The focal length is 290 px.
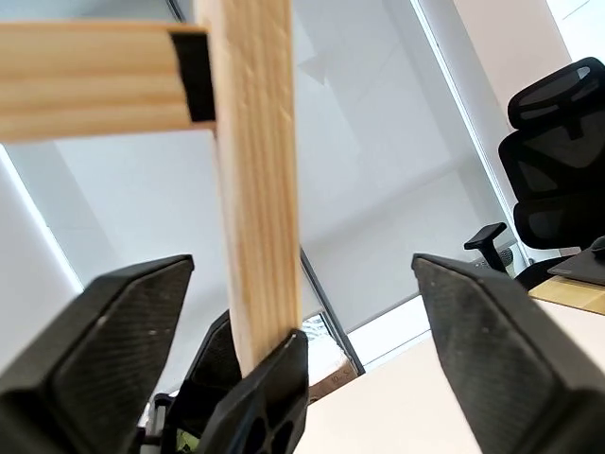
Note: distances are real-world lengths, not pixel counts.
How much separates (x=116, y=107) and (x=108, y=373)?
0.193 feet

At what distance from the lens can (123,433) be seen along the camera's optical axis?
62mm

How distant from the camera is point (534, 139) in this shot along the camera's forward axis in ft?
3.819

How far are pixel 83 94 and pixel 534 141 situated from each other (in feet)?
5.029

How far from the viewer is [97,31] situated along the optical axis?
6.3 centimetres

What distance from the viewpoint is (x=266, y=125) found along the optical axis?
0.241 ft

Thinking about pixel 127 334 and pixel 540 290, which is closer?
pixel 127 334

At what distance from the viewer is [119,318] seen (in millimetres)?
60

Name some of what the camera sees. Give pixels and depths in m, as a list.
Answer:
- crossbar (95, 79): 0.065 m
- leg (254, 190): 0.076 m

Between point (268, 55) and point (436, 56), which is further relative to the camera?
point (436, 56)

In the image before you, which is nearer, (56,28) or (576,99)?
(56,28)

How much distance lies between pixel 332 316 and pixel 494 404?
4.848 feet

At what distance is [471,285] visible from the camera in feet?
0.229

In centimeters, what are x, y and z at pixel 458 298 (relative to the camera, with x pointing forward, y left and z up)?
(7.4, -4.0, -1.4)

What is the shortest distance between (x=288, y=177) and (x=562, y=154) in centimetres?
148.7

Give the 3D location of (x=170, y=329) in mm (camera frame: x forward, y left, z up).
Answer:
(80, 37, -24)

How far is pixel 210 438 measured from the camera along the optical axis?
0.069 meters

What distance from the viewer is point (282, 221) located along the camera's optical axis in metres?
0.080
